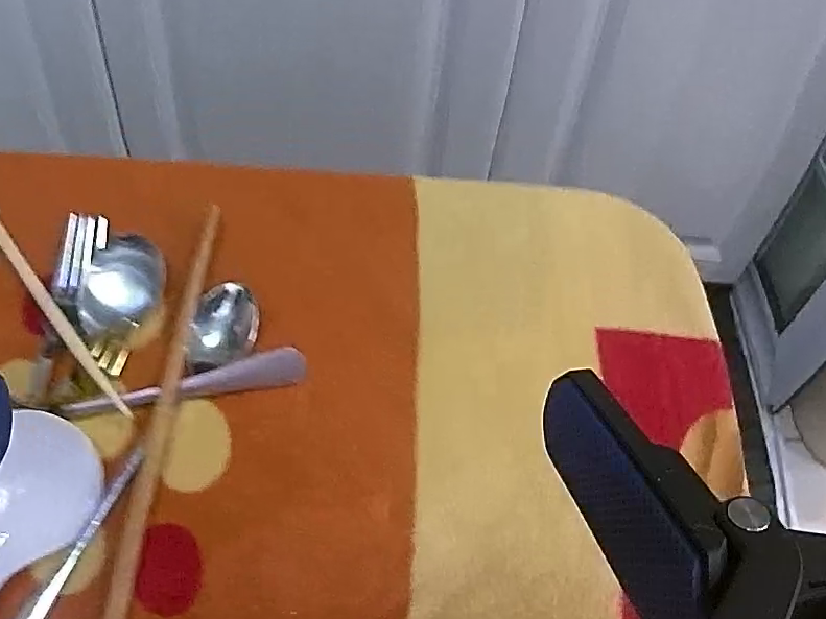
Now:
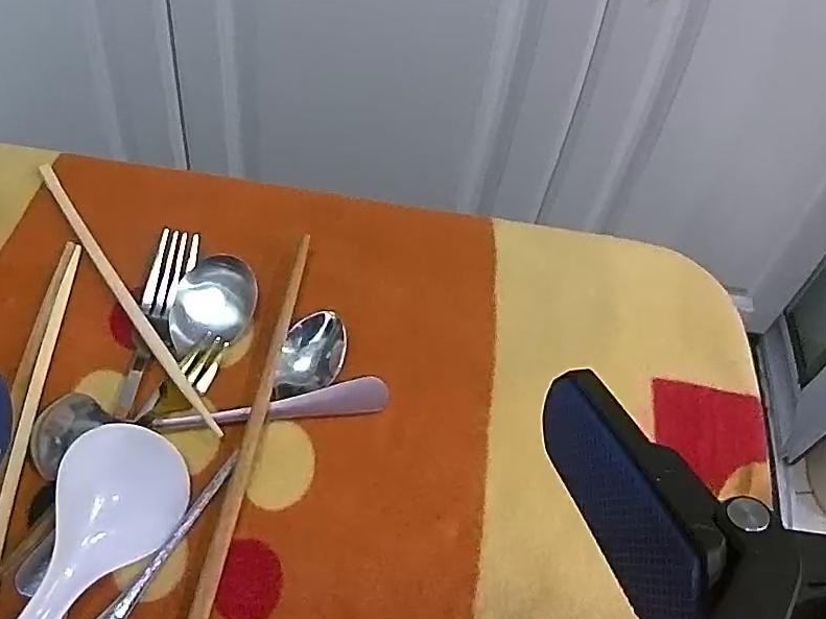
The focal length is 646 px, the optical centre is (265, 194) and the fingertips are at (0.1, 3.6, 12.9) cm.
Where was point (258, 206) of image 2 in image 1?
[164, 183]
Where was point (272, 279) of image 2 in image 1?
[180, 256]
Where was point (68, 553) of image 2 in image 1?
out of view
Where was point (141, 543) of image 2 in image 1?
[55, 534]
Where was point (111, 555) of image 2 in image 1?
[26, 549]
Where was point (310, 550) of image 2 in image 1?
[231, 533]
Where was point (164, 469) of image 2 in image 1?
[74, 456]
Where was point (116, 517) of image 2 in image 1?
[26, 508]
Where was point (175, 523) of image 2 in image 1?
[90, 511]
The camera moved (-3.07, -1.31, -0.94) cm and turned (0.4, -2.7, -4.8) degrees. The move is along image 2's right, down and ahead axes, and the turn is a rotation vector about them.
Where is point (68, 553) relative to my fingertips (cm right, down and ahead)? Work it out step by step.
In image 1: out of view, so can't triangulate
Depth: about 20.1 cm
Right of the camera: about -7.2 cm
Down from the camera: about 13.1 cm
Offset = (right, down, depth) - fingertips = (-7.2, 13.1, 20.1) - (0.1, 3.6, 12.9) = (-7.3, 9.5, 7.2) cm
Would closing now pinch that exact spot? no
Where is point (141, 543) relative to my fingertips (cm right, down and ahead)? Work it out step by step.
In image 1: (55, 534)
Lens distortion: too large to triangulate
Depth: about 21.6 cm
Right of the camera: about -4.7 cm
Down from the camera: about 13.2 cm
Offset = (right, down, depth) - fingertips = (-4.7, 13.2, 21.6) - (0.1, 3.6, 12.9) = (-4.8, 9.6, 8.7) cm
Would closing now pinch that exact spot? no
